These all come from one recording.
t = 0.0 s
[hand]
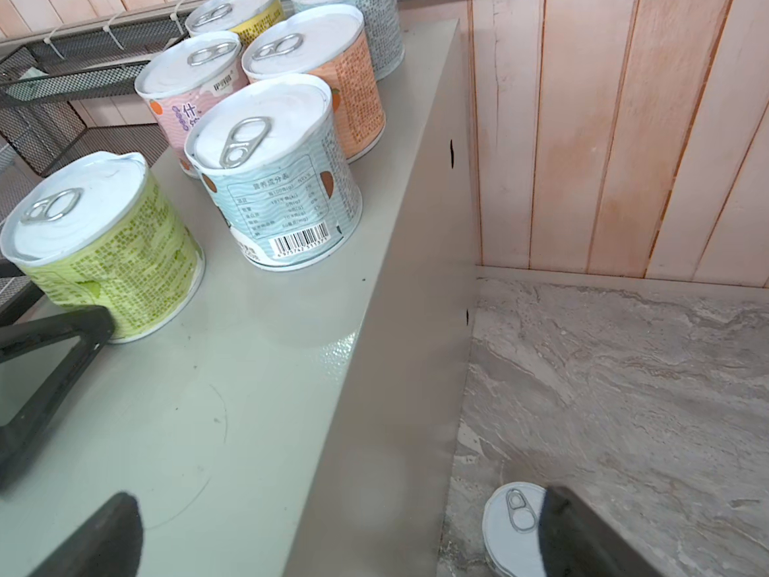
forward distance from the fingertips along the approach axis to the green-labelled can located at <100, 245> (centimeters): 12.0
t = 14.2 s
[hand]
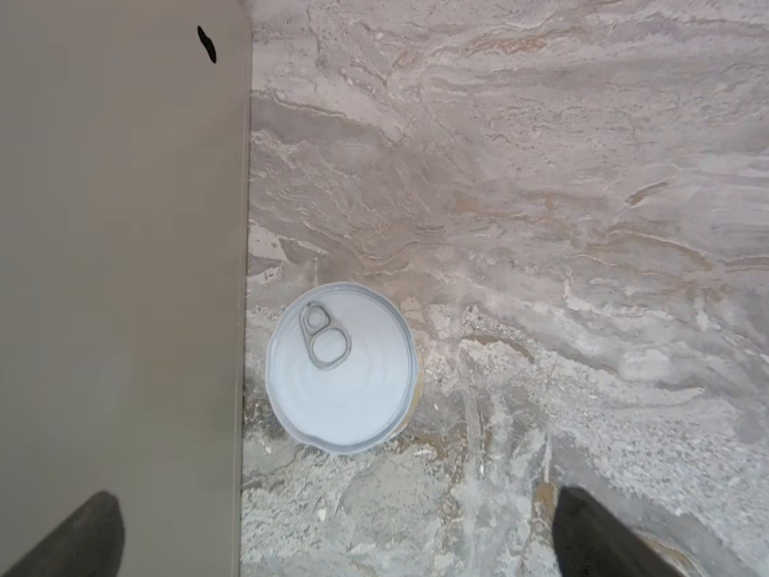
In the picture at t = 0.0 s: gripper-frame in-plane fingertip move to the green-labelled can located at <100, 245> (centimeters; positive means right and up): [-10.1, 0.5]
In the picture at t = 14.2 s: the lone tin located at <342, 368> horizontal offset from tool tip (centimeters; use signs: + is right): 0.7
